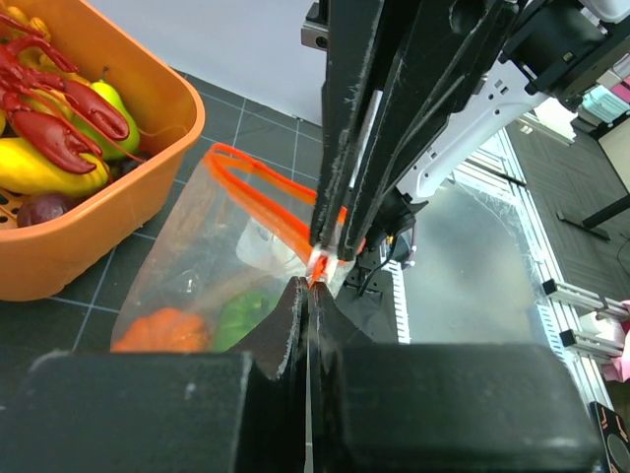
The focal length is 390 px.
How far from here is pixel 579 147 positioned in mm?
3976

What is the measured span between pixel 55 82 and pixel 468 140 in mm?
460

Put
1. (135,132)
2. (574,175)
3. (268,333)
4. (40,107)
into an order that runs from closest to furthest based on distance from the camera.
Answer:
(268,333) < (40,107) < (135,132) < (574,175)

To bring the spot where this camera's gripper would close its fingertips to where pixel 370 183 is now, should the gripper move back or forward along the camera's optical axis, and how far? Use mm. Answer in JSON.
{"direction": "back", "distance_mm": 27}

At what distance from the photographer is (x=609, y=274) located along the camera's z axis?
109.50 inches

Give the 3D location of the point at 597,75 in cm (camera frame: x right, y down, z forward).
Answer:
(28.5, -16.5, 38.8)

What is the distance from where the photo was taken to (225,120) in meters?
0.67

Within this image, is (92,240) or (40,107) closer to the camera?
(92,240)

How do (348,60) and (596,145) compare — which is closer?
(348,60)

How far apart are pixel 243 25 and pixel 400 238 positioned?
47.0 cm

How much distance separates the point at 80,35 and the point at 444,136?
443 millimetres

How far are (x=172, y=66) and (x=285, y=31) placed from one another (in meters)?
0.23

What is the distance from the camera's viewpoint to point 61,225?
28.5cm

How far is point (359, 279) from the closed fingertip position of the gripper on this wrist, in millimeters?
458

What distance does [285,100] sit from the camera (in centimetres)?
79.4

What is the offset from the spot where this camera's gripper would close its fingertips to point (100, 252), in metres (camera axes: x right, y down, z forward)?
(-0.228, -0.003, 0.263)

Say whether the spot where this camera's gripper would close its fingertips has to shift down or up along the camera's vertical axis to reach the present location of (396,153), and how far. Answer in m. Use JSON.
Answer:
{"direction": "up", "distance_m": 0.045}

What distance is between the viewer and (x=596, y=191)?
11.557ft

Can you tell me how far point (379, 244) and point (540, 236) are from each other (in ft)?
1.78

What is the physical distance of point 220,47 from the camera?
2.329ft

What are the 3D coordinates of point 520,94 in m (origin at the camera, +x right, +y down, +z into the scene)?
(0.216, -0.152, 0.404)

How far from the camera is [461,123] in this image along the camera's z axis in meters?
0.45

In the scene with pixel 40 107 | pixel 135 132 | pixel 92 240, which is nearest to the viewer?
pixel 92 240

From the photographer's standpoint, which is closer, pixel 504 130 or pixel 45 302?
pixel 45 302

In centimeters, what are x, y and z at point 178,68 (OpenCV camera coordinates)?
(-25.7, -31.9, 72.0)

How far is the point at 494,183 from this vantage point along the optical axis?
97.7 centimetres

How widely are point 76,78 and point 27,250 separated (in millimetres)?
268
